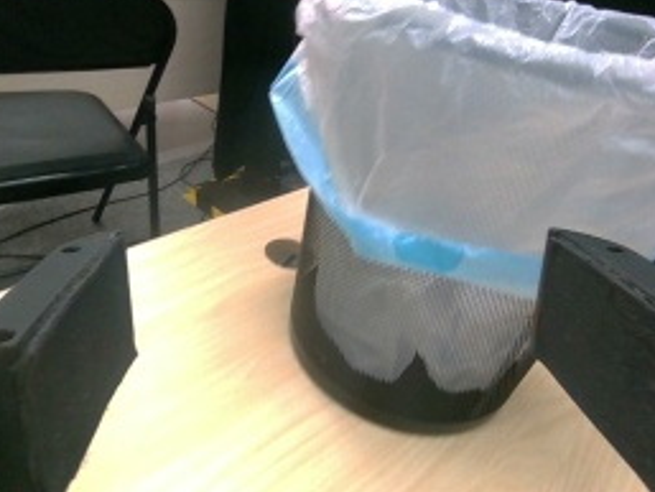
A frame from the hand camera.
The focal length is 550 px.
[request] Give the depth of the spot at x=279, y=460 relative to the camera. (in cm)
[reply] 36.0cm.
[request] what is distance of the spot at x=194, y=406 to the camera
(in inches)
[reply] 14.8in.
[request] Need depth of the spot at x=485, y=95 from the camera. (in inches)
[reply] 9.4in.
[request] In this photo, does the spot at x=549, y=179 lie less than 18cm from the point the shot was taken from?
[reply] No.
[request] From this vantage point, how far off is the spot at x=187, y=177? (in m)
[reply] 1.862m.
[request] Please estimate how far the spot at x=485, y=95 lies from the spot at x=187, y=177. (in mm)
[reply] 1723mm.
